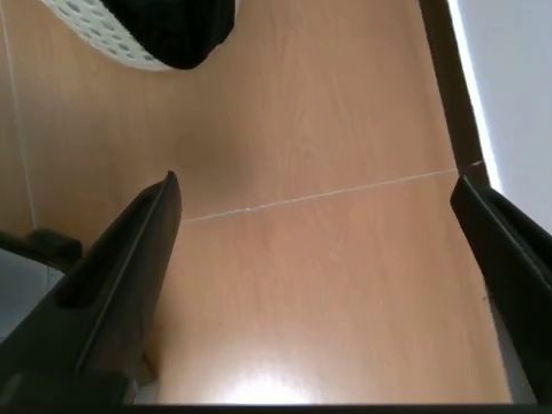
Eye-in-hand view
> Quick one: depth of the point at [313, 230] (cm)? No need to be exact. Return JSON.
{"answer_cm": 72}
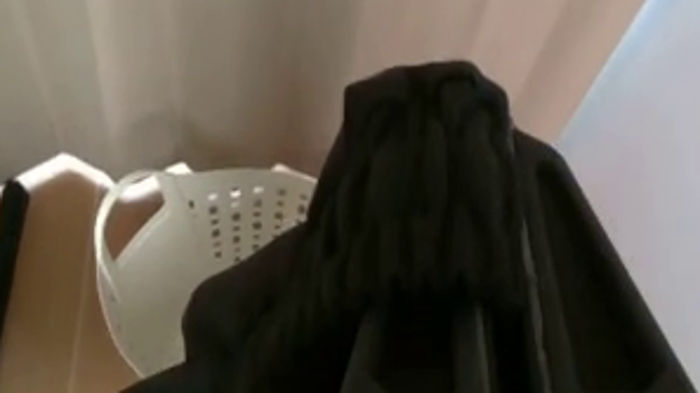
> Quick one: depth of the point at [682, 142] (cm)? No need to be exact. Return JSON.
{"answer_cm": 100}
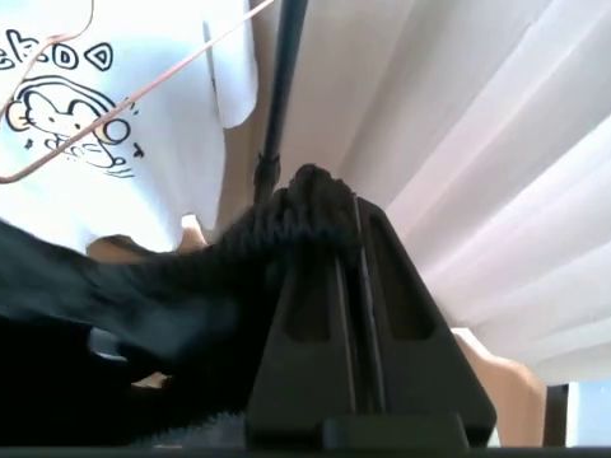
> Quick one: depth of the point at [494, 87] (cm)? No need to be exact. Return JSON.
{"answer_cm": 53}
